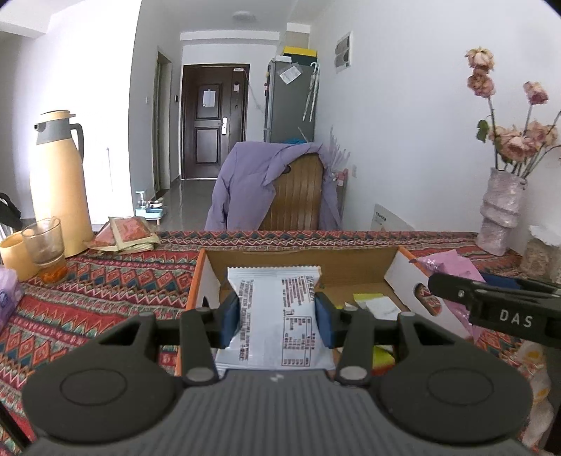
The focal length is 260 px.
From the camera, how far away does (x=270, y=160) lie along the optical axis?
1107 mm

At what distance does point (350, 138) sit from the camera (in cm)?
189.1

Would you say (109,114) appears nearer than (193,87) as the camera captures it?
Yes

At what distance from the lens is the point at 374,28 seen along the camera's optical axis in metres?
1.26

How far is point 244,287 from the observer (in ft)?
0.46

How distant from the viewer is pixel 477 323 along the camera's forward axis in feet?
0.36

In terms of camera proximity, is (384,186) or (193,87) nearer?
(384,186)

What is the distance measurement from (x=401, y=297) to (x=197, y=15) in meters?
4.07

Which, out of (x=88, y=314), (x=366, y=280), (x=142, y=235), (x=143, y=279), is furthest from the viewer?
(x=142, y=235)

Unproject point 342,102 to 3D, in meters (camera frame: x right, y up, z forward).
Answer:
(0.554, 1.123, 2.007)

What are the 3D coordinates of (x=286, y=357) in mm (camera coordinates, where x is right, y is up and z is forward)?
(4, -58, 113)

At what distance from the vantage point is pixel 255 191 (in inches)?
43.44

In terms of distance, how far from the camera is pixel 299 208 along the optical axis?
1159 millimetres

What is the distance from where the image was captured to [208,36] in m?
3.28

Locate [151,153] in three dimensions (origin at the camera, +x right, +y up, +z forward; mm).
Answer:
(-1596, 1020, 2955)

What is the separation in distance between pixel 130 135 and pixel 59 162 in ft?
7.45

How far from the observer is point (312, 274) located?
149 millimetres

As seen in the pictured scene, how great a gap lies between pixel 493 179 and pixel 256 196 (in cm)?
89.7

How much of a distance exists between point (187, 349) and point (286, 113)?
301.3cm

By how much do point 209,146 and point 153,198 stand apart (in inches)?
66.74

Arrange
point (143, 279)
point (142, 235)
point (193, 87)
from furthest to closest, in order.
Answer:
point (193, 87) > point (142, 235) > point (143, 279)

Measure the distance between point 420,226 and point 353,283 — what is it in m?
0.90

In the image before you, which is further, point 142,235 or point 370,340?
point 142,235
